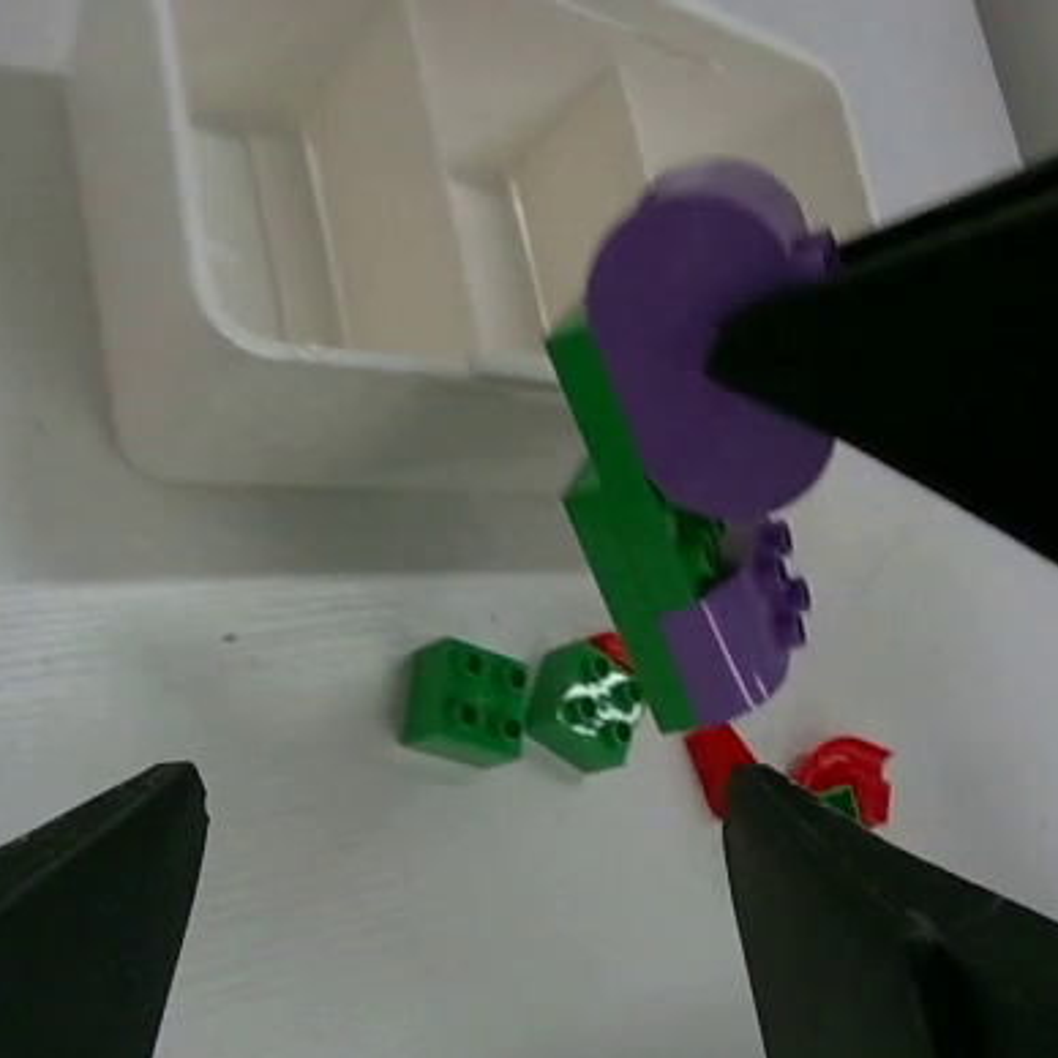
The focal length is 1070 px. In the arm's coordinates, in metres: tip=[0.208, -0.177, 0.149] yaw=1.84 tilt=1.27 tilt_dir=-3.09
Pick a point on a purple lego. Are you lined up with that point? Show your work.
Purple lego: pixel (715, 233)
Spot straight below the gripper: (147, 888)
Offset right in the picture ≈ 0.034 m
Offset up in the picture ≈ 0.096 m
Picture right, in the arm's axes = (cos(yaw), sin(yaw)) = (cos(1.84), sin(1.84)) = (-0.266, 0.964)
Picture up, in the arm's axes = (-sin(yaw), cos(yaw)) = (-0.964, -0.266)
Move = offset right × picture right + offset up × picture up = 0.034 × (-0.266, 0.964) + 0.096 × (-0.964, -0.266) = (-0.102, 0.007) m
Target = tip + move = (0.208, -0.177) + (-0.102, 0.007) = (0.106, -0.170) m
Length of the move = √((-0.102)² + 0.007²) = 0.102 m
Lined up (within 0.02 m)? 0.102 ≥ 0.02, so no
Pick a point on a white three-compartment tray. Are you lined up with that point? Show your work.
White three-compartment tray: pixel (353, 203)
Spot straight below the gripper: (147, 888)
Offset right in the picture ≈ 0.032 m
Offset up in the picture ≈ 0.205 m
Picture right, in the arm's axes = (cos(yaw), sin(yaw)) = (cos(1.84), sin(1.84)) = (-0.266, 0.964)
Picture up, in the arm's axes = (-sin(yaw), cos(yaw)) = (-0.964, -0.266)
Move = offset right × picture right + offset up × picture up = 0.032 × (-0.266, 0.964) + 0.205 × (-0.964, -0.266) = (-0.206, -0.024) m
Target = tip + move = (0.208, -0.177) + (-0.206, -0.024) = (0.002, -0.201) m
Length of the move = √((-0.206)² + (-0.024)²) = 0.207 m
Lined up (within 0.02 m)? 0.207 ≥ 0.02, so no
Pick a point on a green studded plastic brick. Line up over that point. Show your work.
Green studded plastic brick: pixel (467, 688)
Spot straight below the gripper: (147, 888)
Offset right in the picture ≈ 0.083 m
Offset up in the picture ≈ 0.062 m
Picture right, in the arm's axes = (cos(yaw), sin(yaw)) = (cos(1.84), sin(1.84)) = (-0.266, 0.964)
Picture up, in the arm's axes = (-sin(yaw), cos(yaw)) = (-0.964, -0.266)
Move = offset right × picture right + offset up × picture up = 0.083 × (-0.266, 0.964) + 0.062 × (-0.964, -0.266) = (-0.082, 0.064) m
Target = tip + move = (0.208, -0.177) + (-0.082, 0.064) = (0.126, -0.113) m
Length of the move = √((-0.082)² + 0.064²) = 0.104 m
Lined up already (within 0.02 m)? 0.104 ≥ 0.02, so no
